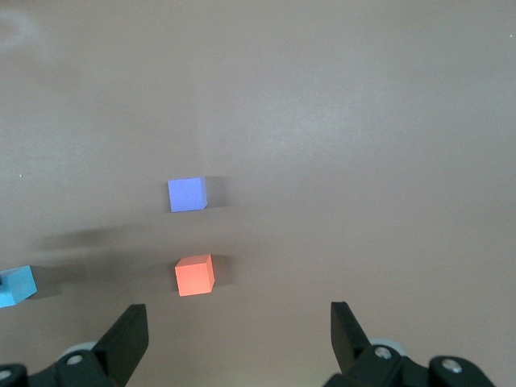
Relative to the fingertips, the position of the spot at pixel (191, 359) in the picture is lower.
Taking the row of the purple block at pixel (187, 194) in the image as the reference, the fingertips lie below it.
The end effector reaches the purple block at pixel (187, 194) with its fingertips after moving 5 in left, 0 in up and 16 in forward.
